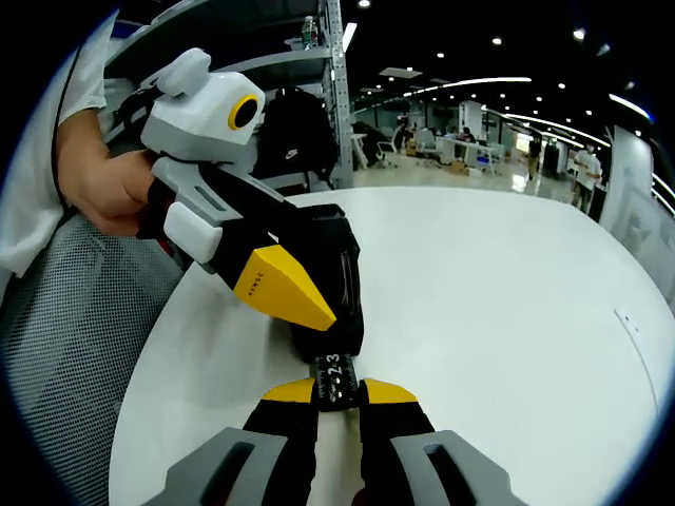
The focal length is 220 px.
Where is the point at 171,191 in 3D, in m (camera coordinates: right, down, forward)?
(-0.088, -0.040, 0.087)

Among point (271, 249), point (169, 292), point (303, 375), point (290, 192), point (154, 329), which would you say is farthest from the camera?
point (290, 192)

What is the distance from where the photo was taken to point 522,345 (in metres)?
0.13

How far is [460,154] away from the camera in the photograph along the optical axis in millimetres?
3748

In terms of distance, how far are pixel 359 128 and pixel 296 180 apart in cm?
392.6

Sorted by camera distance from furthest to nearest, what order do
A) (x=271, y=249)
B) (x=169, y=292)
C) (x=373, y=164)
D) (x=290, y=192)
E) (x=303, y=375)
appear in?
(x=373, y=164) > (x=290, y=192) > (x=169, y=292) > (x=303, y=375) > (x=271, y=249)

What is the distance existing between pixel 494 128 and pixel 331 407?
645.0cm

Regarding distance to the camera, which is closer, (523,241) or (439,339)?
(439,339)

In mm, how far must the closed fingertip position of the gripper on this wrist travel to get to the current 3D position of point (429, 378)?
60

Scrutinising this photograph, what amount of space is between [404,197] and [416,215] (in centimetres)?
9.8

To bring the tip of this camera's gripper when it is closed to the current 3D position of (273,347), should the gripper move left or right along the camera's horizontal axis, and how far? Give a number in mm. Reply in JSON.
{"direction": "left", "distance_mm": 57}

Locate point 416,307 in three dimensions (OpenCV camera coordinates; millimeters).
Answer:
(68, 36, 191)

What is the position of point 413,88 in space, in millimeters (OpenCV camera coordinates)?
(1918, -4693, 4220)

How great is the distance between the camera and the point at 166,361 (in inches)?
5.69

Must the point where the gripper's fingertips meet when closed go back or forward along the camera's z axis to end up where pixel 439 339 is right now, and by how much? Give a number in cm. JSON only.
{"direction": "forward", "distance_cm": 3.3}

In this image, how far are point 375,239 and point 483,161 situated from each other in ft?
16.16

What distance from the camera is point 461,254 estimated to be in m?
0.25

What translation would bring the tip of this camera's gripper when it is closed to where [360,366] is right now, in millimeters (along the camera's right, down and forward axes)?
(10, 9, 23)

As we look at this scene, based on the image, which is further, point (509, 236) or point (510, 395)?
point (509, 236)

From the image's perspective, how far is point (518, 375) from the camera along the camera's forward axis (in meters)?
0.11

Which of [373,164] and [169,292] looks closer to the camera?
[169,292]

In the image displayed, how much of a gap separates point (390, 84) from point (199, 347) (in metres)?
6.43

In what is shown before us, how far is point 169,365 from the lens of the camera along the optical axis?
0.14 m

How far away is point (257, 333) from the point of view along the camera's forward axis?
0.580ft

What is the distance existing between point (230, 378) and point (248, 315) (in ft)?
0.22

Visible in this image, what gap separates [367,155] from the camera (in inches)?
154.80

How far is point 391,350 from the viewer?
15.7 cm
